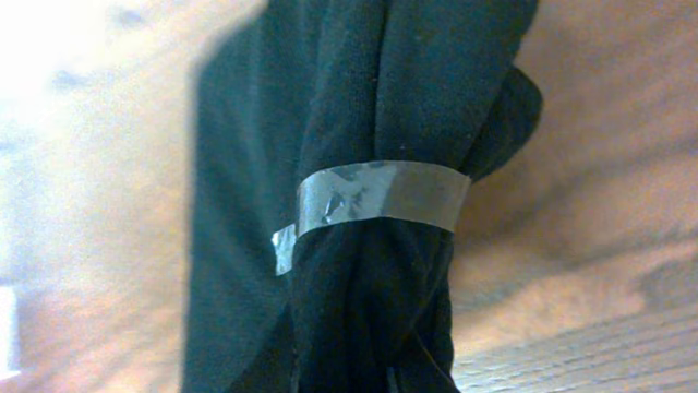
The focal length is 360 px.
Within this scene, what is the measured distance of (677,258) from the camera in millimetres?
122

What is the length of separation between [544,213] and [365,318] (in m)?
0.099

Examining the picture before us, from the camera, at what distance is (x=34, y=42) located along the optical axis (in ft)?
1.069

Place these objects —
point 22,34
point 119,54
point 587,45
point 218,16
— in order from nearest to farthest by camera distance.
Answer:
1. point 587,45
2. point 218,16
3. point 119,54
4. point 22,34

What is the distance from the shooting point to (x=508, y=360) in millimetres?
139

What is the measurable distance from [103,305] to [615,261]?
29.3 cm

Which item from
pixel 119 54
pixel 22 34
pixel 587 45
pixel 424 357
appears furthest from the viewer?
pixel 22 34

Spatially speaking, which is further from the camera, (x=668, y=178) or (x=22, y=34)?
(x=22, y=34)

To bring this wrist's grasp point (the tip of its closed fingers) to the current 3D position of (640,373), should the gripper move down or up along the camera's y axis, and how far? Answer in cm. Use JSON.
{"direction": "down", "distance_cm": 2.8}

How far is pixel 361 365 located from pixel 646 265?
4.61 inches

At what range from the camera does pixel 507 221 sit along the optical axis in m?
0.146

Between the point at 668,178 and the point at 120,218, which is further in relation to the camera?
the point at 120,218

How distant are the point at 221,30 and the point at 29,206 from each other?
0.226 meters

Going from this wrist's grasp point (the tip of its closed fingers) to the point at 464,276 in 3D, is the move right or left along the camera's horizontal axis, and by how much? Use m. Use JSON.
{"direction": "right", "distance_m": 0.050}

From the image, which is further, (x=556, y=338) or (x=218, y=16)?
(x=218, y=16)

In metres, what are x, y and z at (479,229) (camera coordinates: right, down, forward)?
(0.057, 0.015, 0.150)

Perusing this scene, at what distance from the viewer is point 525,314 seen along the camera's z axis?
0.457 ft

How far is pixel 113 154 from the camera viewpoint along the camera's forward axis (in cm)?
25.7

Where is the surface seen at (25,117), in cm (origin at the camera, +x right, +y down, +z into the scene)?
(-28.7, -7.0, 31.5)

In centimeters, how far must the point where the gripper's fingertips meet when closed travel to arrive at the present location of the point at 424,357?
3.5

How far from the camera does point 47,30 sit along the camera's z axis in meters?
0.319

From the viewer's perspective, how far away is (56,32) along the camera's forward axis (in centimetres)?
31.3

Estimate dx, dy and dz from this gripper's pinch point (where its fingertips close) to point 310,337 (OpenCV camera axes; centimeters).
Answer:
(-0.7, -0.7, -2.5)

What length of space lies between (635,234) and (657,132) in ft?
0.126

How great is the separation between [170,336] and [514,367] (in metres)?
0.188

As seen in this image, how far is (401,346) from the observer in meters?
0.066

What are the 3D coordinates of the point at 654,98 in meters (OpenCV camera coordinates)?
(0.116, -0.036, 0.131)
